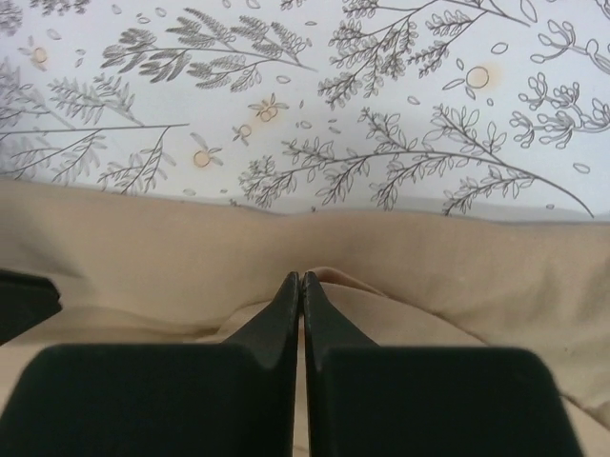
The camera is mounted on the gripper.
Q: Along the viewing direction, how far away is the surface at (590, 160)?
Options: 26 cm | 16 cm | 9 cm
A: 16 cm
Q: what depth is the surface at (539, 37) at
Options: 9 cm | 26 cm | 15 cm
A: 15 cm
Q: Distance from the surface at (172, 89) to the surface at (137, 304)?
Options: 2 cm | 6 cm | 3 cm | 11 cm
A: 11 cm
